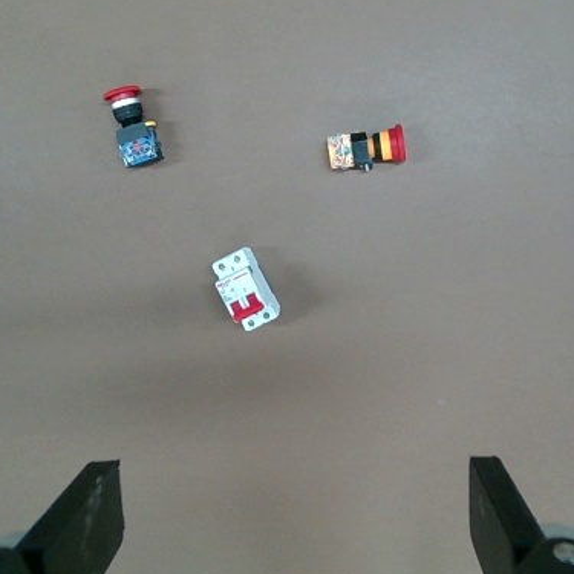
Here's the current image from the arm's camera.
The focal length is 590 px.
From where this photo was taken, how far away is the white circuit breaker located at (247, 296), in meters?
0.570 m
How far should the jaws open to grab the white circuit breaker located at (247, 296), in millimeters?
46 mm
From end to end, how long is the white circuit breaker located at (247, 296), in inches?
3.0 in
